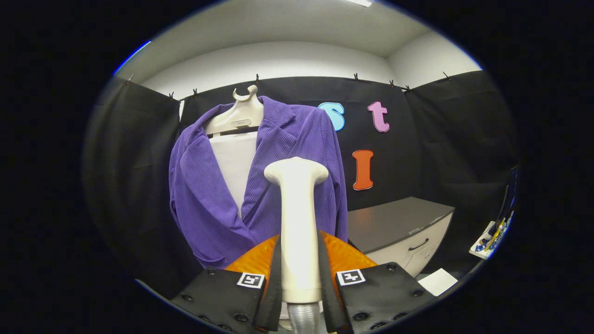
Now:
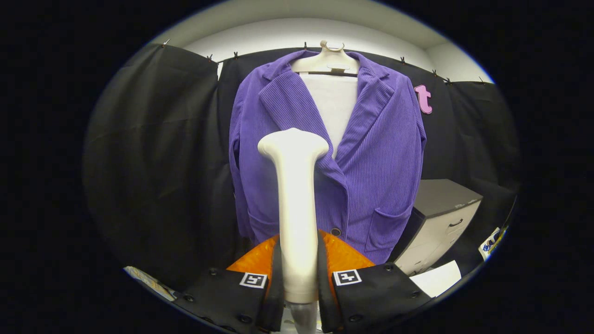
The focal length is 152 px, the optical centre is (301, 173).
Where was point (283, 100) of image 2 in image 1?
[194, 170]
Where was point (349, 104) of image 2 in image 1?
[248, 165]
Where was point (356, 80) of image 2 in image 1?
[256, 135]
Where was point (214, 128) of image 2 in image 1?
hidden
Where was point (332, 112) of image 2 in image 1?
[234, 175]
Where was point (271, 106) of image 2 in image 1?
[186, 175]
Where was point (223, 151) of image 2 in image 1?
hidden
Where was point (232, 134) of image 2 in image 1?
[171, 195]
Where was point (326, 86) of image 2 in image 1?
[229, 149]
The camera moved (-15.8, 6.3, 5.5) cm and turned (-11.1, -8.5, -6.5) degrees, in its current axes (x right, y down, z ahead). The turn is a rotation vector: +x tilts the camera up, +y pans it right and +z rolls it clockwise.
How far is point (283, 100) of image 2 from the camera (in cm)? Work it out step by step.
Same point in image 1: (194, 170)
Lens distortion: too large to triangulate
Estimated depth ≈ 24.9 cm
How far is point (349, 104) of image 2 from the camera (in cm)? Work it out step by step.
Same point in image 1: (248, 165)
Lens distortion: too large to triangulate
Estimated depth ≈ 26.4 cm
